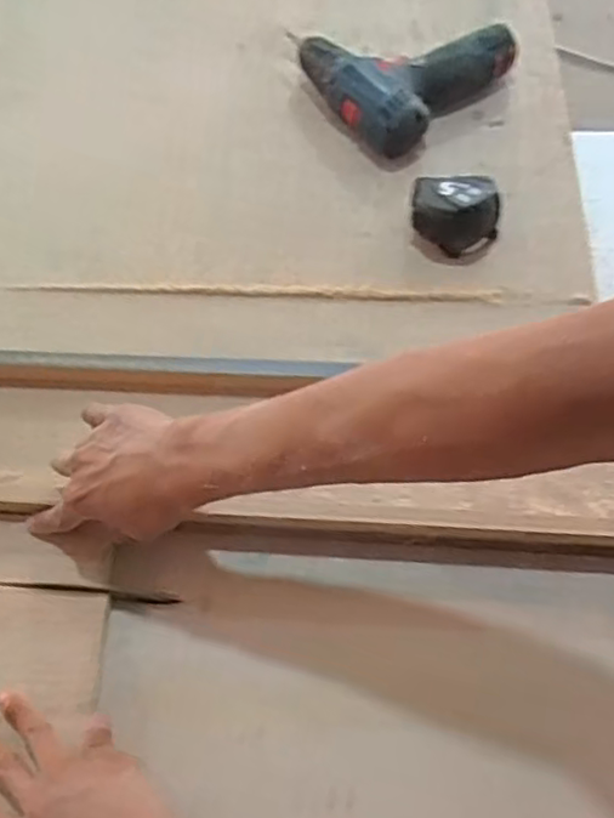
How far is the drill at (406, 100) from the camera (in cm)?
76.8
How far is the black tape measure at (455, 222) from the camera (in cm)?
68.3
